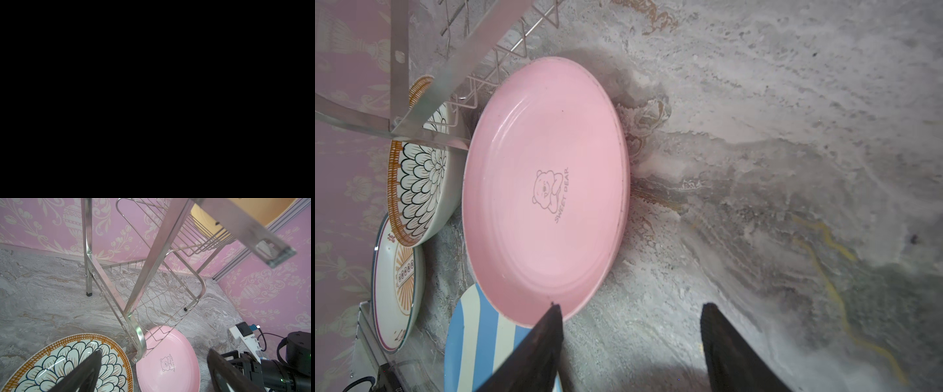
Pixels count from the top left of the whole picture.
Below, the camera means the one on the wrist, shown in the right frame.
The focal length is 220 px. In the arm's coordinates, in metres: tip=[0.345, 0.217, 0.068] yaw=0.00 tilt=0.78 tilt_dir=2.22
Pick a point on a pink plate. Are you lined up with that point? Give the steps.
Pink plate: pixel (545, 189)
Going straight down, the gripper lands at: (672, 285)
Gap right in the image ~ -0.122 m
Gap up in the image ~ 0.066 m
Image right, in the arm's axes = (cos(yaw), sin(yaw)) = (cos(0.00), sin(0.00)) = (1.000, 0.000)
Image up, in the arm's axes = (-sin(yaw), cos(yaw)) = (0.000, 1.000)
Move = gap right * image right + gap up * image up = -0.122 * (1.000, 0.000) + 0.066 * (0.000, 1.000) = (-0.122, 0.066) m
Goal = tip + move = (0.345, 0.217) + (-0.122, 0.066) = (0.223, 0.283) m
Length of the move = sqrt((-0.122)**2 + 0.066**2) = 0.139 m
Lined up (within 0.02 m)? 0.139 >= 0.02, so no
